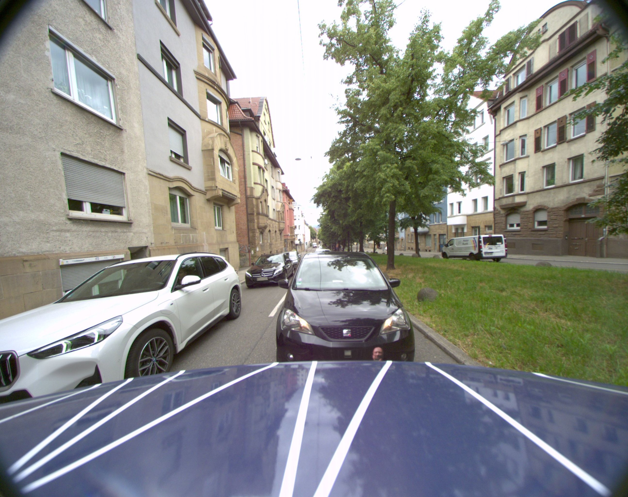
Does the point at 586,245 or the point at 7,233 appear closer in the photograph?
the point at 7,233

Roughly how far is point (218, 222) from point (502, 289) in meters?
15.6

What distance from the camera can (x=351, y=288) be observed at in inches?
160

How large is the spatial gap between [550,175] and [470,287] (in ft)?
67.3

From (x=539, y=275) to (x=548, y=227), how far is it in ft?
48.6

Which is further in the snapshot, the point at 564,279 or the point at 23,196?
the point at 564,279

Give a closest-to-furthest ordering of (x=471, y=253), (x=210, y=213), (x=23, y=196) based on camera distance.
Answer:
(x=23, y=196) < (x=210, y=213) < (x=471, y=253)

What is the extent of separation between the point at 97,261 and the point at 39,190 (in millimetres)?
2173

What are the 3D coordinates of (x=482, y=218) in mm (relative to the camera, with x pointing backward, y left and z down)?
(-24833, -18864, -3637)

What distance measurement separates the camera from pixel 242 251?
22.6m

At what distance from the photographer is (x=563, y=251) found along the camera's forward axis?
16.8 metres

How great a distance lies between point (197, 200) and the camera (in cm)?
1213

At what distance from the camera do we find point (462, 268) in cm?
1053

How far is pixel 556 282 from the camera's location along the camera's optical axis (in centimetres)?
617

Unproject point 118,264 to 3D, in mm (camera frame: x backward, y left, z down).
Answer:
(-7219, 6455, 453)

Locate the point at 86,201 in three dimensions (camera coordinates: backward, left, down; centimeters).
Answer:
(-642, 666, -145)

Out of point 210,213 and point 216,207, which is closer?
point 210,213

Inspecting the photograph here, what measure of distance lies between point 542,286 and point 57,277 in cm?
1287

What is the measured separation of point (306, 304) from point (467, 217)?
31.3 metres

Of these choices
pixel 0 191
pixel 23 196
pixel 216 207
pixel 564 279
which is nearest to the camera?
pixel 0 191

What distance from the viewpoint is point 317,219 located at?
5225 cm

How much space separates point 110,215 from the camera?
24.5 ft

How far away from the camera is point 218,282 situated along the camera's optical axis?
4.70 m
